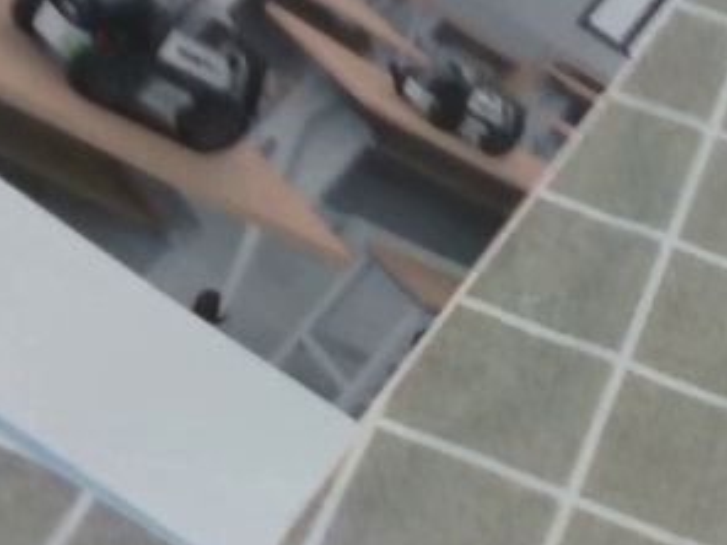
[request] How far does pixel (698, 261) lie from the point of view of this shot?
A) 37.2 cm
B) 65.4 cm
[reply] A
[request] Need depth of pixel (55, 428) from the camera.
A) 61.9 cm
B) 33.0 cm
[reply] B
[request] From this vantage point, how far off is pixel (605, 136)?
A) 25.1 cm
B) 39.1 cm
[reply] B
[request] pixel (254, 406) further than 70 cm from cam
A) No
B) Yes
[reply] A
